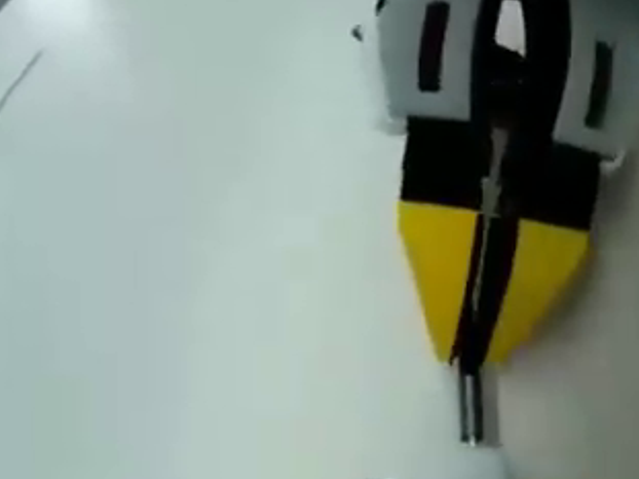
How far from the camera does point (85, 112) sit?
0.270 m

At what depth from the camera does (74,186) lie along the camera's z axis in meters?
0.227

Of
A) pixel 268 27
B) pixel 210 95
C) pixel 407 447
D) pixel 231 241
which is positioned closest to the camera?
pixel 407 447

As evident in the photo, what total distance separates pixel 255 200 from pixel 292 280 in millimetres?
44

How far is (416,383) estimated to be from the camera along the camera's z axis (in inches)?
5.13

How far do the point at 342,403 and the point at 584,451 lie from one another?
0.081 metres

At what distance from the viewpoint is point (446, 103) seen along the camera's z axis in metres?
0.105

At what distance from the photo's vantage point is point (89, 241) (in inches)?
7.84

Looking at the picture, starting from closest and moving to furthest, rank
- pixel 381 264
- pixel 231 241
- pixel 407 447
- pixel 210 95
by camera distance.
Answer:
1. pixel 407 447
2. pixel 381 264
3. pixel 231 241
4. pixel 210 95

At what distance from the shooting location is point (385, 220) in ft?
0.542

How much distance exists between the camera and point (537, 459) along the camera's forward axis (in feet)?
0.354

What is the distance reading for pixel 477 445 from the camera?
0.115 m

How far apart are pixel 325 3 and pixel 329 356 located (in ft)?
0.790

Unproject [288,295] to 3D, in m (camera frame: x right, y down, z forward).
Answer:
(-0.011, 0.020, 0.157)

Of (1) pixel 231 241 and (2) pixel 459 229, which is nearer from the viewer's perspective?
(2) pixel 459 229

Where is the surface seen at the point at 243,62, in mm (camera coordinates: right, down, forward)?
(-50, -107, 246)

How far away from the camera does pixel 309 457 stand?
0.413 feet

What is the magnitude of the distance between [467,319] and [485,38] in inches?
3.23

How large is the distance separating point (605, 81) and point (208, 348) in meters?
0.157

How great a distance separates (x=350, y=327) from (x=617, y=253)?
0.106 meters

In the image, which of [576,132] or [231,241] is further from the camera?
[231,241]

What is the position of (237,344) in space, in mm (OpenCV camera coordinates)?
(-31, 36, 152)

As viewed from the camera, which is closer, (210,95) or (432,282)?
(432,282)
